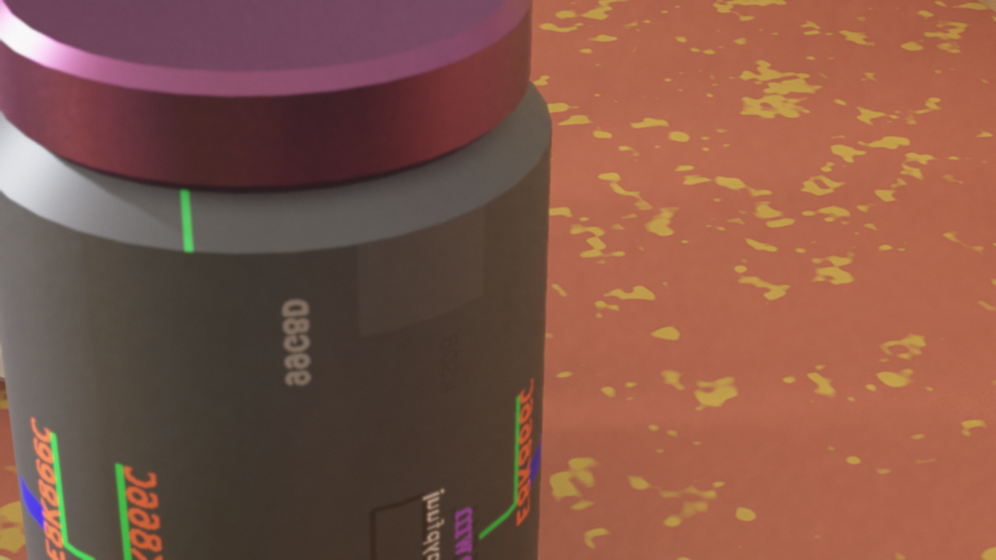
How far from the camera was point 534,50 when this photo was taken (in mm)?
585

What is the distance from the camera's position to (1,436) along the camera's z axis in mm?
400

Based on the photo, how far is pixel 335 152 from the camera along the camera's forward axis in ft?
0.720

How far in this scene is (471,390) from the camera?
0.243 m

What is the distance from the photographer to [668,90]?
561 millimetres

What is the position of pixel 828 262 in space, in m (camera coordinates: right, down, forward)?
(0.080, -0.004, 0.472)

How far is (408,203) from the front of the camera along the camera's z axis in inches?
8.91

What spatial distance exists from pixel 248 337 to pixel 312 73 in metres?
0.032

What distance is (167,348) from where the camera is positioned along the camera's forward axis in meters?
0.227

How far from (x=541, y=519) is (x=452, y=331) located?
0.149 meters

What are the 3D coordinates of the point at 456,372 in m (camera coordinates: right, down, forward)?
(-0.005, 0.011, 0.239)

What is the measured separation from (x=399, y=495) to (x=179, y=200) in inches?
1.87

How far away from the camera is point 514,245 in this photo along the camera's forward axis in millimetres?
241

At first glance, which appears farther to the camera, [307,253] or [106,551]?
[106,551]

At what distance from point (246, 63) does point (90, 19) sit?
0.023m

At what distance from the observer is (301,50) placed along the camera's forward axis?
220 mm

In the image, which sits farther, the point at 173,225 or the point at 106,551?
the point at 106,551

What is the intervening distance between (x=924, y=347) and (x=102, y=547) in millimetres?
240

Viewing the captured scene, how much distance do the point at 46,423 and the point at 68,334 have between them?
17mm

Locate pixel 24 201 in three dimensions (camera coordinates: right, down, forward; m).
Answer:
(-0.056, -0.009, 0.230)
